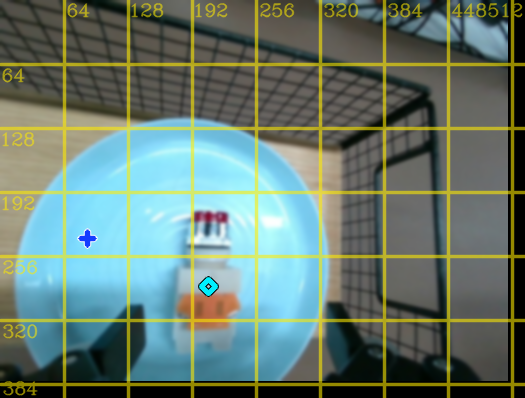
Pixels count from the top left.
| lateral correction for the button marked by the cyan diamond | left by 2 cm |
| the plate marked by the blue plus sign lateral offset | left by 9 cm |
